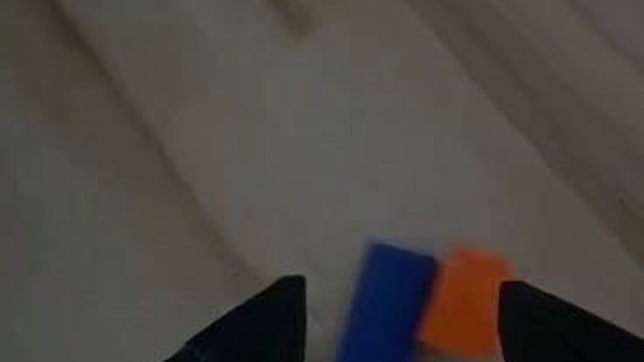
**Question:** Would turning the camera to the left make the small orange block at [464, 305] drift toward the edge of the frame?
A) no
B) yes
**Answer:** B

**Question:** Suppose a half-photo thumbnail must exclude the small orange block at [464, 305]. Which half, right or left, should it show?
A) right
B) left
**Answer:** B

